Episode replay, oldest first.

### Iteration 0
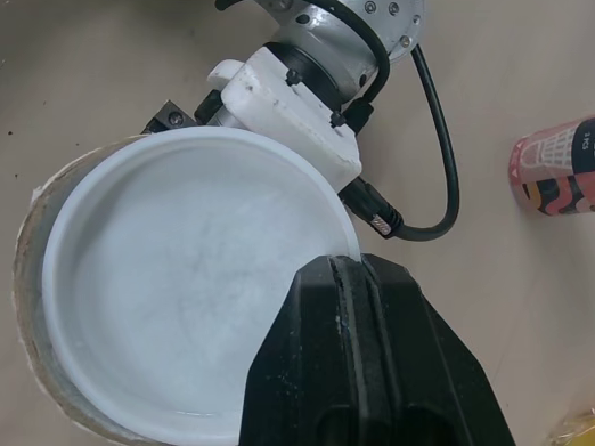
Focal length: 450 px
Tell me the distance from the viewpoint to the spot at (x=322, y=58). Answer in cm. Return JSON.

{"estimate_cm": 18.9}

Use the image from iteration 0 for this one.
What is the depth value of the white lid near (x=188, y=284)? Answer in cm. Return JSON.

{"estimate_cm": 10.2}


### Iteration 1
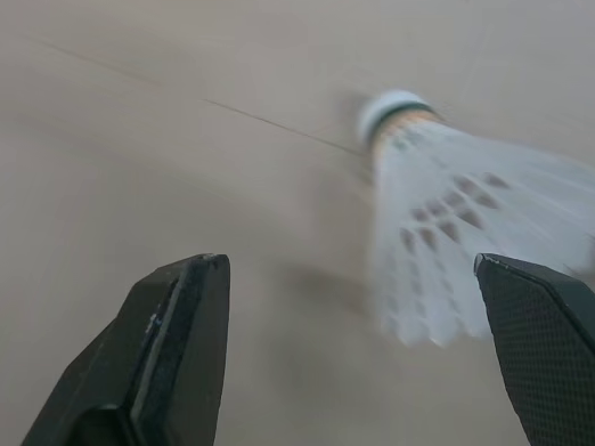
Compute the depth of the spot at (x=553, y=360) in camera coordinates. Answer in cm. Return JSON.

{"estimate_cm": 6.9}

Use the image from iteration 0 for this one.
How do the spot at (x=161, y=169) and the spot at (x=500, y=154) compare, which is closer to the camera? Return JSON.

{"estimate": "spot at (x=161, y=169)"}

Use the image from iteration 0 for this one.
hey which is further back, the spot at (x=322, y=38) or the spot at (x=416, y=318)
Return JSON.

{"estimate": "spot at (x=322, y=38)"}

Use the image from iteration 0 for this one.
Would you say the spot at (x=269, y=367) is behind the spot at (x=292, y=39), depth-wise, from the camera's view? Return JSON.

{"estimate": false}

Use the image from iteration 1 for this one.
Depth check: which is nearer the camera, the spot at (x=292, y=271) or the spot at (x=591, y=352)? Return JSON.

{"estimate": "spot at (x=591, y=352)"}

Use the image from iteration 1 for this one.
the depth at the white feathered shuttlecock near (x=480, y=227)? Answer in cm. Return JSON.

{"estimate_cm": 13.0}

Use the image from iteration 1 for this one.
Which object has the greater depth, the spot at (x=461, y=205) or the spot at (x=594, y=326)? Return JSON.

{"estimate": "spot at (x=461, y=205)"}

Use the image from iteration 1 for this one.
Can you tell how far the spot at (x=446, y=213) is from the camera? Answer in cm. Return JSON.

{"estimate_cm": 13.2}

